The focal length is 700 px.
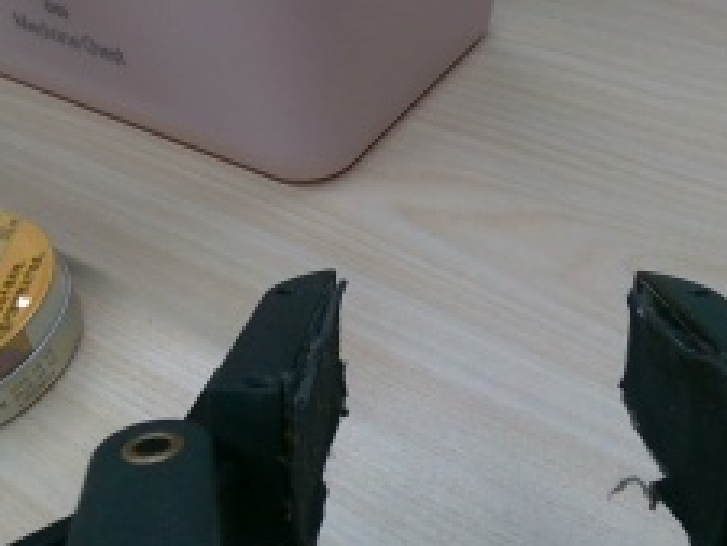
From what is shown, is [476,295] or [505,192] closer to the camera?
[476,295]

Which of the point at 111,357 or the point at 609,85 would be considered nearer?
the point at 111,357

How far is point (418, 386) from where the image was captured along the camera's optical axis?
191mm

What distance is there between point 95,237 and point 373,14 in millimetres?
117

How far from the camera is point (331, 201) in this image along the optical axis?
9.65 inches

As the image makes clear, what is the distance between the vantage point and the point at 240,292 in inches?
8.59

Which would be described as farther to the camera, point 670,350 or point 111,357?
point 111,357

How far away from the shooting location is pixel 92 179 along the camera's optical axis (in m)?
0.261

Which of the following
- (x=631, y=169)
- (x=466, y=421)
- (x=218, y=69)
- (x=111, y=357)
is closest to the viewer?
(x=466, y=421)

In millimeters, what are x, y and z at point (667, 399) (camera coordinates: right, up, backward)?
(38, -16, -85)

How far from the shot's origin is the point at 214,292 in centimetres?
21.9

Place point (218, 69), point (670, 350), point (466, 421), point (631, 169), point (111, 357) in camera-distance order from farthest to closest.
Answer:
point (631, 169)
point (218, 69)
point (111, 357)
point (466, 421)
point (670, 350)

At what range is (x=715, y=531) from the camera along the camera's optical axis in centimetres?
7.4

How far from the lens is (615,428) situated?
0.580 ft

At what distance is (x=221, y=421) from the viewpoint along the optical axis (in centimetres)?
7.4

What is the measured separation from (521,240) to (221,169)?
11.2 cm

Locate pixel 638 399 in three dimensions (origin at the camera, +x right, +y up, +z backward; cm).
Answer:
(3.8, -1.7, -9.4)

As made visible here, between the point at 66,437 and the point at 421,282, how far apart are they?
10.7 centimetres

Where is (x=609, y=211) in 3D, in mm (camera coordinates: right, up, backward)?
(84, 21, -233)

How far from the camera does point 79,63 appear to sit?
267 mm

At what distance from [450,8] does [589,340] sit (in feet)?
0.489

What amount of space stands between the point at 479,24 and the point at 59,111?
0.179 m

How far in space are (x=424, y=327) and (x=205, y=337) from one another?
0.209 ft
